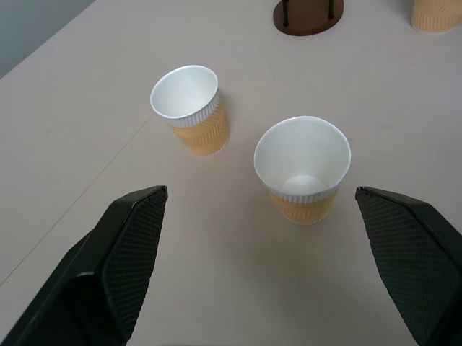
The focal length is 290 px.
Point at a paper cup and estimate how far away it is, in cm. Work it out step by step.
Pixel: (185, 96)
Opposite edges: (179, 68), (197, 154)
Size in pixels = √((197 - 179)² + (154 - 68)²) = 88 px
Real size ≈ 9.6 cm
Depth = focal length × real size / size in pixels = 290 × 9.6 / 88 = 31.6 cm
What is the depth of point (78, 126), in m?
0.42
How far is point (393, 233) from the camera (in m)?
0.08
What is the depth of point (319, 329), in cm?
22.2
